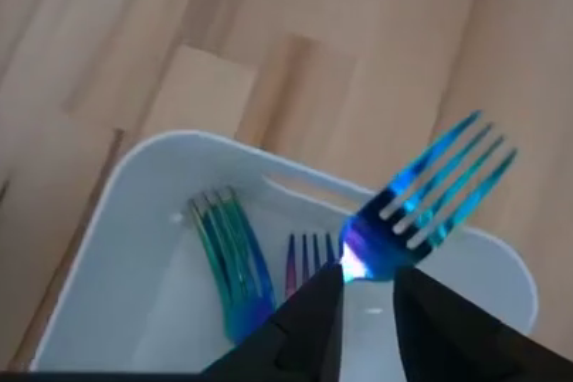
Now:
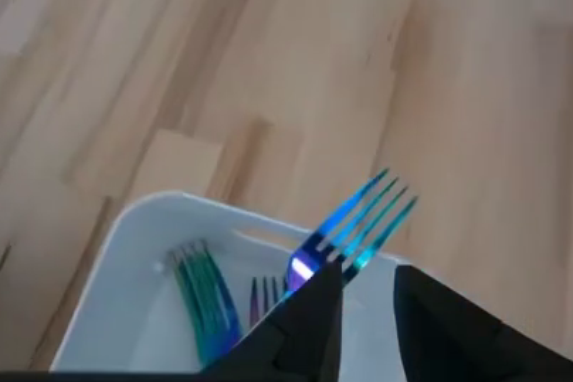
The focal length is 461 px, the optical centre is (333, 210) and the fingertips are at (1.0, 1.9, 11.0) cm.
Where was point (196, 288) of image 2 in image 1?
[222, 246]
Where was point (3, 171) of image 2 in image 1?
out of view
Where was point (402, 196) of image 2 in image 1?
[494, 152]
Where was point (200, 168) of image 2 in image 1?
[231, 94]
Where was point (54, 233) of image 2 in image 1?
[58, 169]
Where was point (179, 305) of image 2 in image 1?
[202, 262]
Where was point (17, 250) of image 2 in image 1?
[16, 187]
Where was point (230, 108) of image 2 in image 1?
[267, 21]
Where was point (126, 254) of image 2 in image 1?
[136, 202]
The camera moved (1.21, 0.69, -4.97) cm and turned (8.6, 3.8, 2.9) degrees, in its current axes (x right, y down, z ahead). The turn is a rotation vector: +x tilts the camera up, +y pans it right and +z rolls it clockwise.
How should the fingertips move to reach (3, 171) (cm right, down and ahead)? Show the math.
In image 1: out of view, so can't triangulate
Depth by eye ≈ 26.1 cm
Right of the camera ≈ -18.9 cm
Down from the camera ≈ -2.2 cm
From the fingertips = (right, down, depth) − fingertips = (-18.9, -2.2, 26.1) − (1.0, 1.9, 11.0) = (-19.9, -4.1, 15.1) cm
Between the fingers? no
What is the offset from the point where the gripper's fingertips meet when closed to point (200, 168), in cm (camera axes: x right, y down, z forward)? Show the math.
In image 1: (231, 94)
Lens distortion: small
Without the rotation = (231, 94) rotated by (-8.6, -3.8, -2.9) degrees = (197, 170)
Shift in x = 197 − 200 = -3 px, too small to triangulate
Depth by eye ≈ 28.0 cm
Right of the camera = (x − centre x) × depth ÷ focal length = (200 − 333) × 28.0 ÷ 461 = -8.1 cm
Down from the camera = (y − centre y) × depth ÷ focal length = (168 − 210) × 28.0 ÷ 461 = -2.6 cm
From the fingertips = (right, down, depth) − fingertips = (-8.1, -2.6, 28.0) − (1.0, 1.9, 11.0) = (-9.1, -4.5, 17.0) cm
Between the fingers? no
